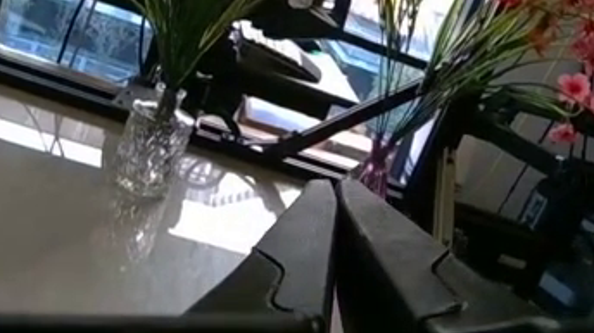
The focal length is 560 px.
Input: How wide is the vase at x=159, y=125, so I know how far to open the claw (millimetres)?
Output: The width of the vase at x=159, y=125 is 63 mm.
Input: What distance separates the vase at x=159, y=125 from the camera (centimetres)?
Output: The z-distance from the camera to the vase at x=159, y=125 is 54.9 cm.
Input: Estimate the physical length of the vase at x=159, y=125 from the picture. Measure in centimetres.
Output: The real-world length of the vase at x=159, y=125 comes to approximately 11.2 cm.
